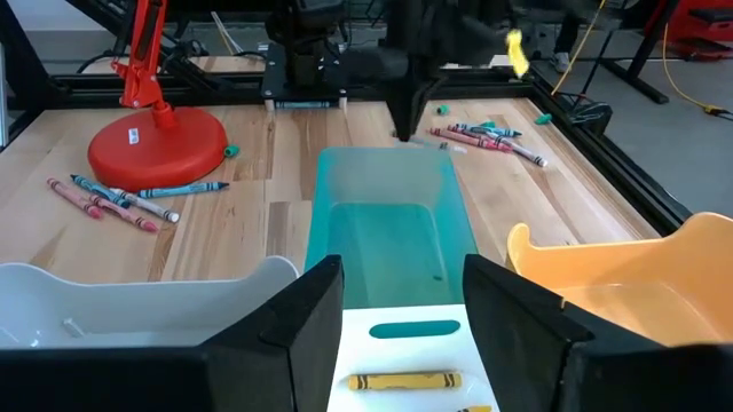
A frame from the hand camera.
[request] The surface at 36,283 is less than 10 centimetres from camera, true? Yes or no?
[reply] no
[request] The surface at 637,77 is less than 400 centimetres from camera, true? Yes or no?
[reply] yes
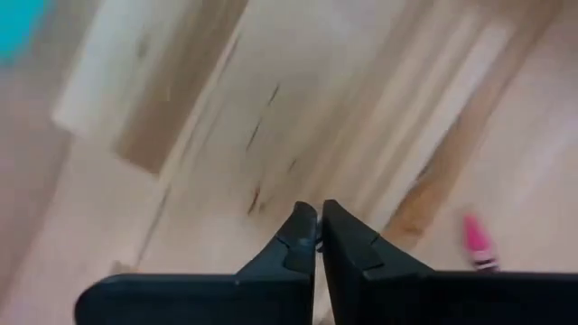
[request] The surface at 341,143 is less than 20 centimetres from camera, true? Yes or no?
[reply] yes
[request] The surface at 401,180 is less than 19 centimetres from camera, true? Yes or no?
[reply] yes
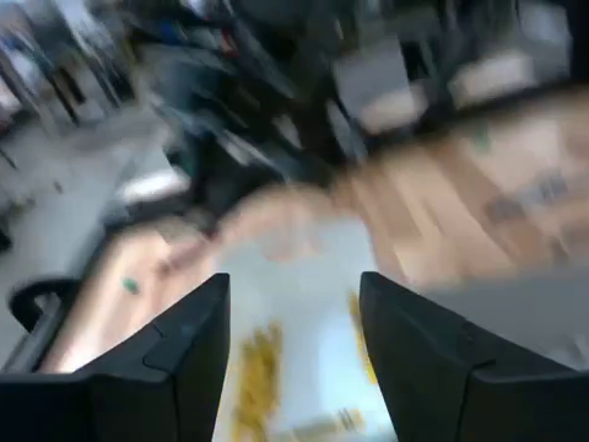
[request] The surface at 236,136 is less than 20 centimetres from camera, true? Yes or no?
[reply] no
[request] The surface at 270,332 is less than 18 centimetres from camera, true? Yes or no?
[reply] no
